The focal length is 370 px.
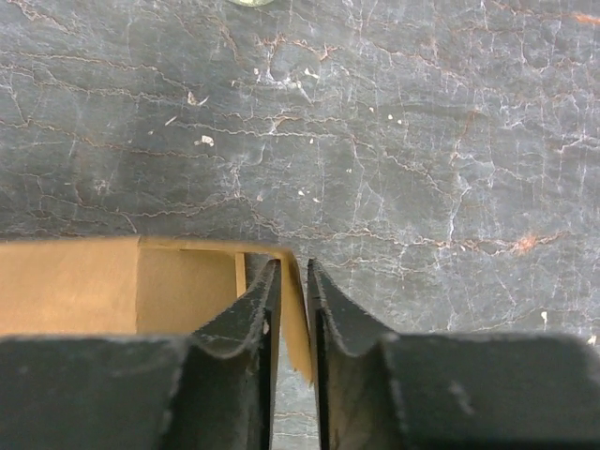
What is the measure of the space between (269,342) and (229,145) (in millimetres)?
155

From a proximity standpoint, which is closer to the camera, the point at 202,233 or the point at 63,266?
the point at 63,266

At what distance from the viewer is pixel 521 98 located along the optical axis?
25.7 cm

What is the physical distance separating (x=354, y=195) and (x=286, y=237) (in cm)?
5.2

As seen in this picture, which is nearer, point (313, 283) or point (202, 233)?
point (313, 283)

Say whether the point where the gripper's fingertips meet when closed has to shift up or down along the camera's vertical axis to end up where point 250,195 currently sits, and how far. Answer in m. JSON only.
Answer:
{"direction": "up", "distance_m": 0.036}

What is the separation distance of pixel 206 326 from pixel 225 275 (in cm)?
6.0

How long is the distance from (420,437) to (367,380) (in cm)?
1.5

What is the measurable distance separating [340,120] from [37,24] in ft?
0.581

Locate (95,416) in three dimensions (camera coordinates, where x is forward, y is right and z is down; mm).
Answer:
(30, -17, 16)

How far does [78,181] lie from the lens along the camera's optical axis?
204 mm

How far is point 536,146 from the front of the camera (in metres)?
0.260

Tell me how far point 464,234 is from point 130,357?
25.4 centimetres

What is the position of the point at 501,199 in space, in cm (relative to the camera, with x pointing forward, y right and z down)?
(25.6, 14.3, -1.9)

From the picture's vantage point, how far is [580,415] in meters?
0.030

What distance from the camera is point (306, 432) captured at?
0.769 ft

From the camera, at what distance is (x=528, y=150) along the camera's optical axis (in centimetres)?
25.9

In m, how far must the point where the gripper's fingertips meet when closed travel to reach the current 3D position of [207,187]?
0.094

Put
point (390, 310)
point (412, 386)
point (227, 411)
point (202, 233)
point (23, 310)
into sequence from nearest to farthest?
point (412, 386) → point (227, 411) → point (23, 310) → point (202, 233) → point (390, 310)

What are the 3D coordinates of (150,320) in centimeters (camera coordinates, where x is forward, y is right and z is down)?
(12.5, -5.1, 3.3)

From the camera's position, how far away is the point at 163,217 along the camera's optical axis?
213 mm

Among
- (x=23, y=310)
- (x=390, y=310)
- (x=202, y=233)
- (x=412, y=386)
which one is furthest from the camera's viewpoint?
(x=390, y=310)

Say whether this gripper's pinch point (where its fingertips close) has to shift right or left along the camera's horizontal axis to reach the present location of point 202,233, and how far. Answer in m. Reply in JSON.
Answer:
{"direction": "left", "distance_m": 0.054}

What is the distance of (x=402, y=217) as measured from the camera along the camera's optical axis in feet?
0.794

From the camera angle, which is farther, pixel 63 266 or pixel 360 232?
pixel 360 232

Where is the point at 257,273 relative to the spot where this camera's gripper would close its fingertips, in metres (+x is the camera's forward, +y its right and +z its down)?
(0.075, -0.023, 0.011)

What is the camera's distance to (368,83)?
234 mm
